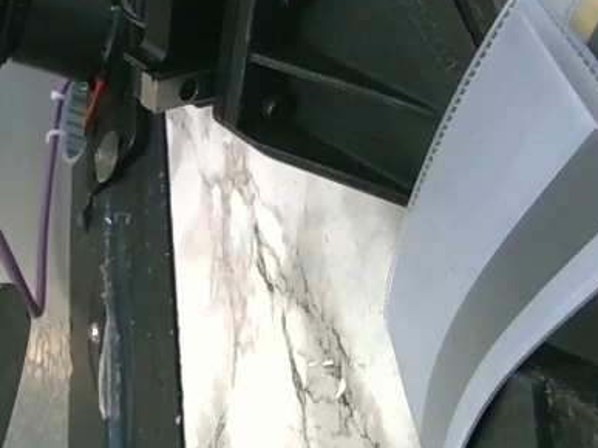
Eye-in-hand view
The range from the camera to the spot at pixel column 221, row 292 is 27.3 cm.
The range from the camera to the spot at pixel column 50, row 34 is 37.8 cm.
The range from the camera to the spot at pixel column 95, row 51 is 39.5 cm.
The range from the camera to the spot at pixel column 68, row 390 is 39.0 cm.
